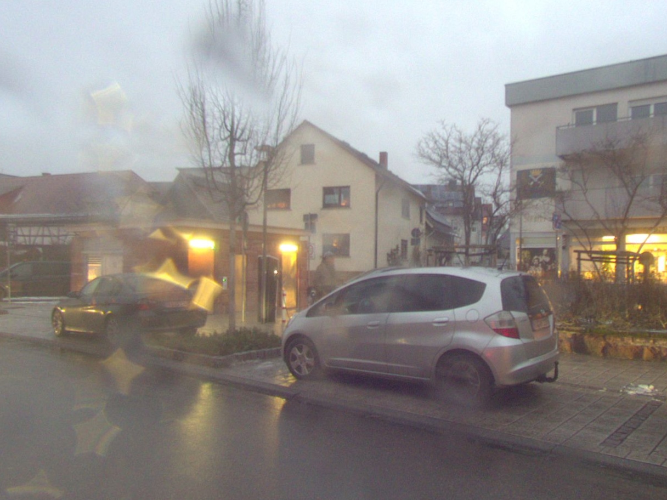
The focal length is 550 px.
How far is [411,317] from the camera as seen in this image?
628 cm

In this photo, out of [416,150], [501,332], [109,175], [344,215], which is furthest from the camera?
[109,175]

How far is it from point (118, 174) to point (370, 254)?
109 feet

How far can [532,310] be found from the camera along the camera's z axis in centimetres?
574

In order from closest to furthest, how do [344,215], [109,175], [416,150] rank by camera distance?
1. [416,150]
2. [344,215]
3. [109,175]

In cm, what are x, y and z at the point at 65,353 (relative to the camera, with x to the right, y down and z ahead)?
(-500, 189, 1055)

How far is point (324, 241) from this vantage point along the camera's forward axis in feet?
105

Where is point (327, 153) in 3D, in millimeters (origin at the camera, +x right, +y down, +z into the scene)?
(-316, -5418, 31682)

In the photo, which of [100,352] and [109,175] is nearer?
[100,352]

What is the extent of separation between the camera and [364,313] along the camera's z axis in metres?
6.83

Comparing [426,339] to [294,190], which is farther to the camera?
[294,190]

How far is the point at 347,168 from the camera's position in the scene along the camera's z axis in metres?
31.1

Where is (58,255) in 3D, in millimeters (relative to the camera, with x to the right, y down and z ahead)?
(-20368, 389, 42111)

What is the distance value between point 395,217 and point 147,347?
25.5m

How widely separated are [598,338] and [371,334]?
4371 millimetres

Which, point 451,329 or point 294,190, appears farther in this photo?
point 294,190

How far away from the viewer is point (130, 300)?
34.7 ft

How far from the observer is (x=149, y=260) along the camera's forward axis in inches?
711

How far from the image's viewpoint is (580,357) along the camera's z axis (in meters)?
8.77

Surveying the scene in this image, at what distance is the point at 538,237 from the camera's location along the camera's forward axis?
25594 mm

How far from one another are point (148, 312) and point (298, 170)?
74.1ft

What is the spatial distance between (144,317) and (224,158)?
3284mm

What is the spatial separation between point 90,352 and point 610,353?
9.33m
